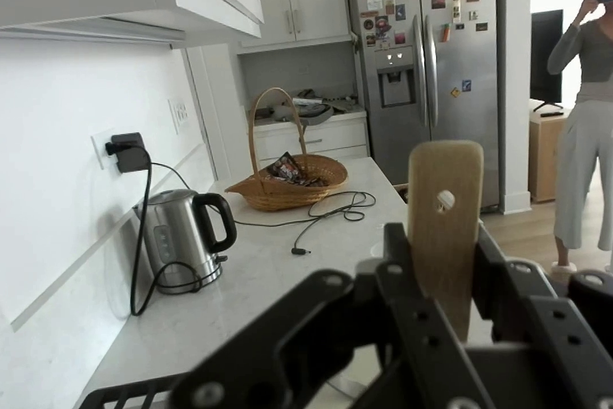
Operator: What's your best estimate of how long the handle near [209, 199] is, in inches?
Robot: Looks like 5 in.
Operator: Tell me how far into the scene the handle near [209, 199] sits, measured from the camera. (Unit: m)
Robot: 0.85 m.
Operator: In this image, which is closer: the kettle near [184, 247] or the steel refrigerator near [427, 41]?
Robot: The kettle is closest.
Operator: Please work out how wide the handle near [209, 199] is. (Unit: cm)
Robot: About 7 cm.
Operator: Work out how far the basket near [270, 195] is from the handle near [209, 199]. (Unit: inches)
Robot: Roughly 13 in in a straight line.
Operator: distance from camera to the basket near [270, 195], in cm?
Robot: 119 cm or so.
